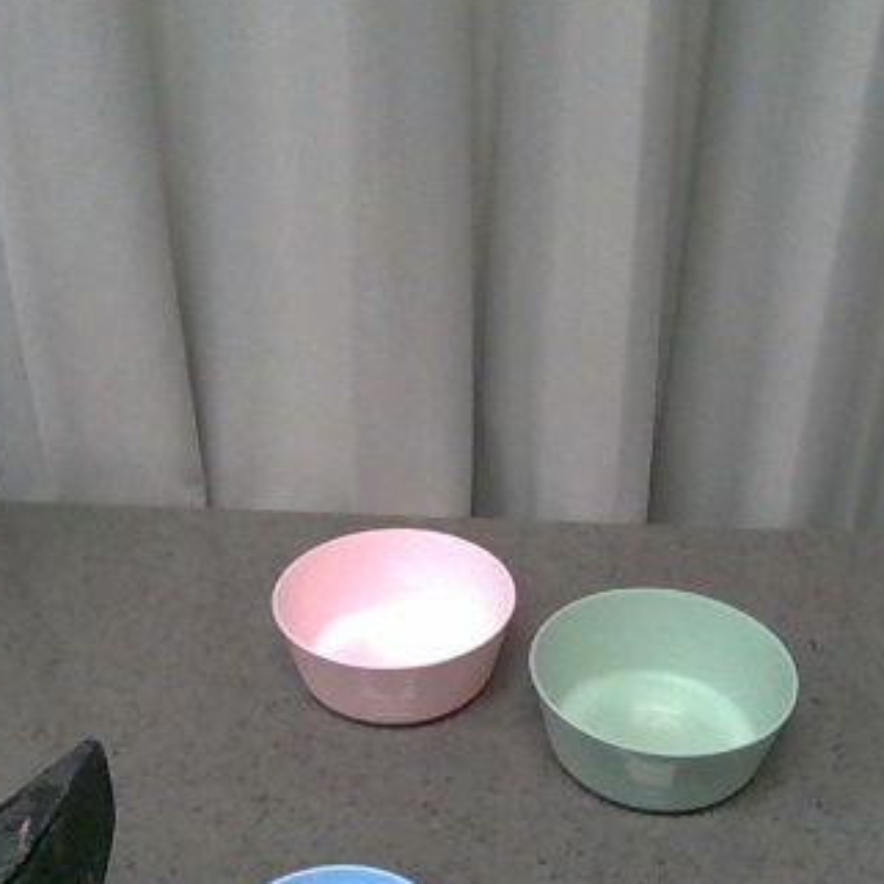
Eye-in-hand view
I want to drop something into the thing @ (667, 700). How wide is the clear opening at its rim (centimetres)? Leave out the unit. 11.5
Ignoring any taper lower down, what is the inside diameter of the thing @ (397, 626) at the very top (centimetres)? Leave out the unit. 11.4
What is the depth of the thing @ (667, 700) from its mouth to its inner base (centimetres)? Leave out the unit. 4.5
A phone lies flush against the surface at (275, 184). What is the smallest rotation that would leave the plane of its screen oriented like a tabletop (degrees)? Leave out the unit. 87
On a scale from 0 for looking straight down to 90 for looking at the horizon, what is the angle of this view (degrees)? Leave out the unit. 64
